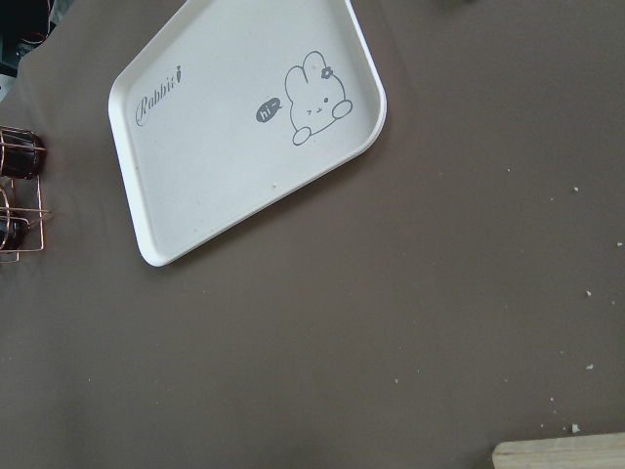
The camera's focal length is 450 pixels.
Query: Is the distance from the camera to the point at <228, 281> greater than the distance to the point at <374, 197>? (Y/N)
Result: Y
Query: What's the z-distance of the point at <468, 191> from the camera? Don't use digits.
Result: two hundred eighty-seven millimetres
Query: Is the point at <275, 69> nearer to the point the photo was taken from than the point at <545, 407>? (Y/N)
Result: N
